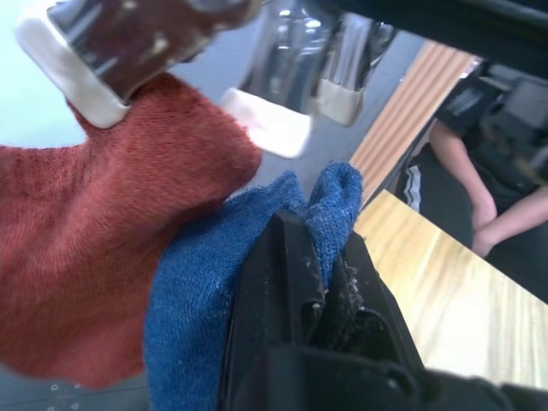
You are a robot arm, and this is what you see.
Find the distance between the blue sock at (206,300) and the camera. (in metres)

0.077

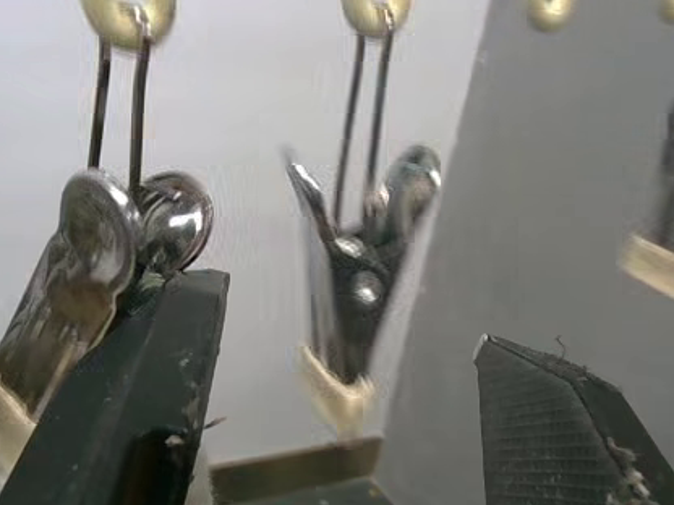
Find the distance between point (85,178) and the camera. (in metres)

0.116

